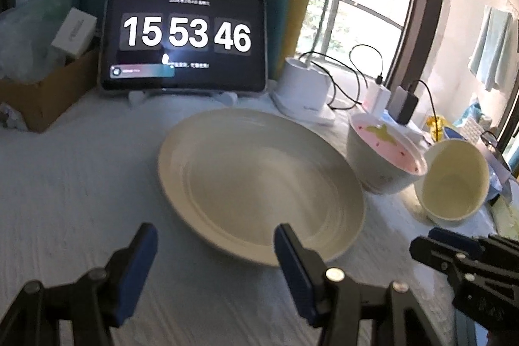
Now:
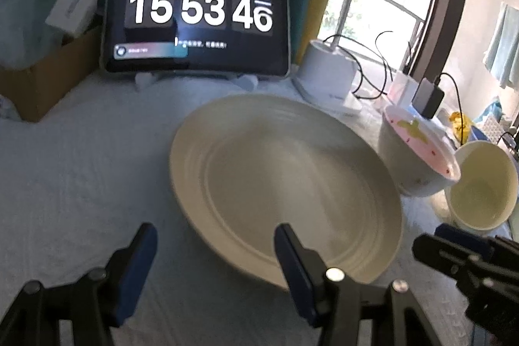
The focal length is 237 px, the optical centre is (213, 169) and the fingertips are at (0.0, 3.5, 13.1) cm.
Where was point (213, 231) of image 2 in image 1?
[201, 225]
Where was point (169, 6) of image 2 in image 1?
[158, 30]
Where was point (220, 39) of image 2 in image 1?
[203, 60]
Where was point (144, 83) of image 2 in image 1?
[136, 100]
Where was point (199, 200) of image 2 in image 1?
[183, 199]
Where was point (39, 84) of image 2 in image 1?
[45, 98]
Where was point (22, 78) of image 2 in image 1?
[30, 91]
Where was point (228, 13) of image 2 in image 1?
[210, 36]
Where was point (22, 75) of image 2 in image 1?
[31, 88]
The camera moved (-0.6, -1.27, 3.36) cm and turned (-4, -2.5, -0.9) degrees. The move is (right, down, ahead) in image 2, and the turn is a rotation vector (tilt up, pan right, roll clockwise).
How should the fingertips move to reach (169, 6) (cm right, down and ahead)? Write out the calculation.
In image 1: (158, 30)
Lens distortion: too large to triangulate
Depth ≈ 23.8 cm
Right of the camera ≈ -5.4 cm
Down from the camera ≈ -20.0 cm
Offset = (right, down, depth) - fingertips = (-5.4, -20.0, 23.8) - (0.0, 3.5, 13.1) = (-5.4, -23.5, 10.7) cm
Between the fingers? no
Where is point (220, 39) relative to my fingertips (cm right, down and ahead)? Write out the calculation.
In image 1: (203, 60)
Lens distortion: too large to triangulate
Depth ≈ 26.6 cm
Right of the camera ≈ 0.9 cm
Down from the camera ≈ -16.3 cm
Offset = (right, down, depth) - fingertips = (0.9, -16.3, 26.6) - (0.0, 3.5, 13.1) = (0.9, -19.8, 13.5) cm
Between the fingers? no
